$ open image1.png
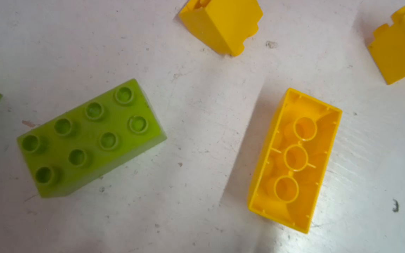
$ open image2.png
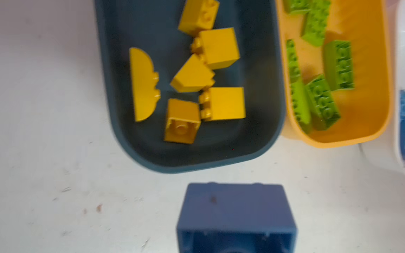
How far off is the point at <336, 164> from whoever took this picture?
roughly 33.2 cm
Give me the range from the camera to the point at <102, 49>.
roughly 19.2 cm
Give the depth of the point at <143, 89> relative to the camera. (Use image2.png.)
roughly 23.0 cm
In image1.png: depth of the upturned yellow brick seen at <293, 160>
roughly 12.5 cm
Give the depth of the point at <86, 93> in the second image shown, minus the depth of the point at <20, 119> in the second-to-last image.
10.3 cm
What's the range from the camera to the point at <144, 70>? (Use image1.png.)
roughly 15.1 cm
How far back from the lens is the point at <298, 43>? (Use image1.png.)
roughly 15.3 cm
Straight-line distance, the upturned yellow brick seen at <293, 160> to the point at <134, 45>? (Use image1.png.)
roughly 11.6 cm
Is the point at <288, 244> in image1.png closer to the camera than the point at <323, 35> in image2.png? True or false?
true
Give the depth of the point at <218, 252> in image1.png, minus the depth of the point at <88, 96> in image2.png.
-12.1 cm
